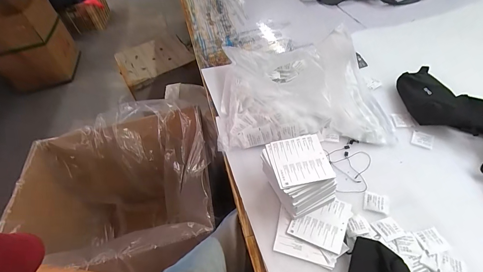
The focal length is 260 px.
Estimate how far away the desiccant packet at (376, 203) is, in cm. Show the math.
Edges: (362, 200), (389, 206)
Actual span ≈ 5.1 cm
Span in pixels = √((389 - 362)² + (206 - 200)²) = 28 px
Distance from the camera = focal length · actual span / span in pixels = 260 · 5.1 / 28 = 47.4 cm
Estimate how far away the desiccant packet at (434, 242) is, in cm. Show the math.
Edges: (413, 232), (450, 248)
Actual span ≈ 6.6 cm
Span in pixels = √((450 - 413)² + (248 - 232)²) = 40 px
Distance from the camera = focal length · actual span / span in pixels = 260 · 6.6 / 40 = 42.9 cm
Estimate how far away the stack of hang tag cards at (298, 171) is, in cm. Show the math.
Edges: (282, 139), (315, 209)
Actual span ≈ 14.6 cm
Span in pixels = √((315 - 282)² + (209 - 139)²) = 77 px
Distance from the camera = focal length · actual span / span in pixels = 260 · 14.6 / 77 = 49.3 cm
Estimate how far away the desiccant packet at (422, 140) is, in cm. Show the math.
Edges: (411, 136), (433, 143)
Actual span ≈ 4.9 cm
Span in pixels = √((433 - 411)² + (143 - 136)²) = 23 px
Distance from the camera = focal length · actual span / span in pixels = 260 · 4.9 / 23 = 55.4 cm
